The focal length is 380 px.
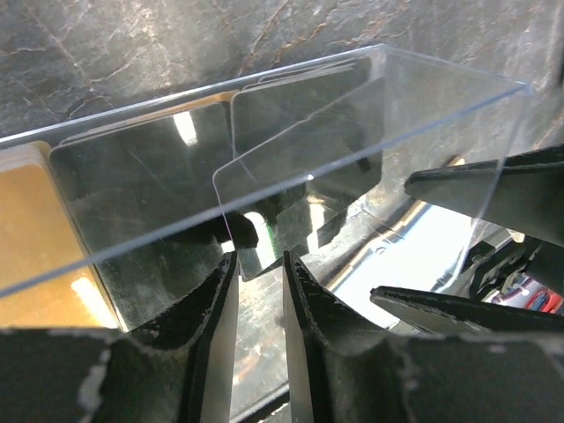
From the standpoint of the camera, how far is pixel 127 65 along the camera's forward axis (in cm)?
11.0

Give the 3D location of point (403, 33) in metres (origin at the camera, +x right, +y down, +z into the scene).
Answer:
(0.052, -0.076, 0.165)

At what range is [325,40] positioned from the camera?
0.14 m

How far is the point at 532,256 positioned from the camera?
1.374 feet

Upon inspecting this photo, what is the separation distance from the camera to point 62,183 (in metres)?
0.11

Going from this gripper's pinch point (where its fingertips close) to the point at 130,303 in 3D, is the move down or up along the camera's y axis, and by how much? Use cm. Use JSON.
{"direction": "down", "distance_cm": 2.0}

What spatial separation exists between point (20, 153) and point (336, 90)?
11.6 cm

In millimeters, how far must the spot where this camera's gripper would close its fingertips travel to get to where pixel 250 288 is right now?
55

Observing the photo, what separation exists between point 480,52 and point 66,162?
20.4cm

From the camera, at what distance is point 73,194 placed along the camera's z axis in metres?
0.12

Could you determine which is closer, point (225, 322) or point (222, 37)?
point (225, 322)

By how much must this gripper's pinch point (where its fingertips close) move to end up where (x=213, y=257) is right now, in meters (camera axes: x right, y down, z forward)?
(-0.023, 0.002, 0.022)

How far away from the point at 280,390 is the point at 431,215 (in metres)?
0.17

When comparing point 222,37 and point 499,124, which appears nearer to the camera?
point 222,37

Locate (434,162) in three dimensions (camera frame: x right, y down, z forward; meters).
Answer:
(0.093, -0.030, 0.236)

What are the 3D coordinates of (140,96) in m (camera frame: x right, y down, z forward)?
(-0.044, -0.036, 0.117)

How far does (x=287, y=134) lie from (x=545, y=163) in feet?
0.32

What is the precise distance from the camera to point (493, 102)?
23.6 cm

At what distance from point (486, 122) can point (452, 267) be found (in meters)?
0.12

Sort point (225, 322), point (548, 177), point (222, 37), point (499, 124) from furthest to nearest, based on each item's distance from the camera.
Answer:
point (499, 124), point (548, 177), point (222, 37), point (225, 322)

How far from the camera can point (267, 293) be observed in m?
0.21

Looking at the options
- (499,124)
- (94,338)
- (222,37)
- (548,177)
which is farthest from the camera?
(499,124)

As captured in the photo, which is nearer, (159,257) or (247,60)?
(247,60)

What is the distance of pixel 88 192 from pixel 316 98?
9.3 cm

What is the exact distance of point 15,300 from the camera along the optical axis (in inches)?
4.88

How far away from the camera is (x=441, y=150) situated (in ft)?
0.76

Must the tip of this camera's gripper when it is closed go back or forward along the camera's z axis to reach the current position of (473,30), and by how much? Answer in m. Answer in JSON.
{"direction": "forward", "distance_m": 0.041}
